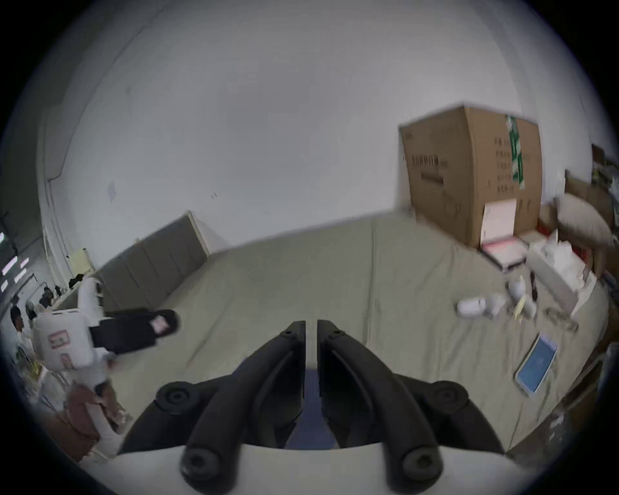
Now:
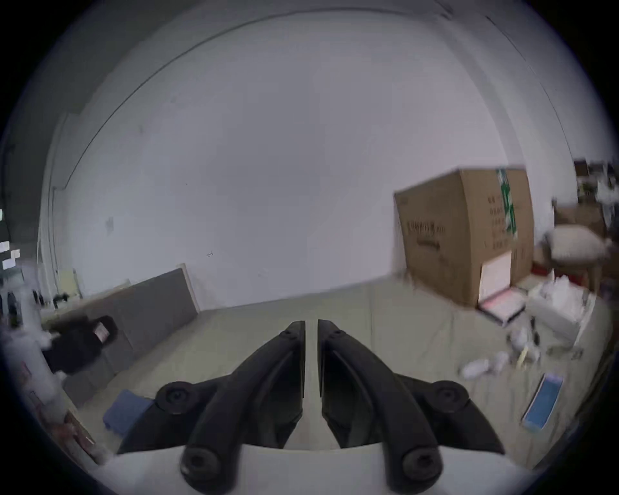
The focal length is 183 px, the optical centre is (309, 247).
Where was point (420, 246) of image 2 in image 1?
[424, 180]
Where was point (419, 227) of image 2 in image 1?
[423, 160]
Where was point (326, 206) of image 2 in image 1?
[327, 138]
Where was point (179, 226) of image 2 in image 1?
[180, 175]
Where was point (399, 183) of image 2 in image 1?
[403, 117]
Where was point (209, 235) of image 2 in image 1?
[210, 178]
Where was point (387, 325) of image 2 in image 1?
[388, 255]
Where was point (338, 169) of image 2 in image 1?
[339, 101]
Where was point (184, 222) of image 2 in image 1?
[184, 170]
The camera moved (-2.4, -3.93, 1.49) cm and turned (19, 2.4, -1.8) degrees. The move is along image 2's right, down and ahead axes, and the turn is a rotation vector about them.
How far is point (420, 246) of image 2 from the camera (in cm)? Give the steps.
In image 1: (424, 180)
Lens distortion: too large to triangulate
Depth by eye ≈ 84.4 cm
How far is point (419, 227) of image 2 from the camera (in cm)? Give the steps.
In image 1: (423, 160)
Lens distortion: too large to triangulate
Depth by eye ≈ 80.7 cm
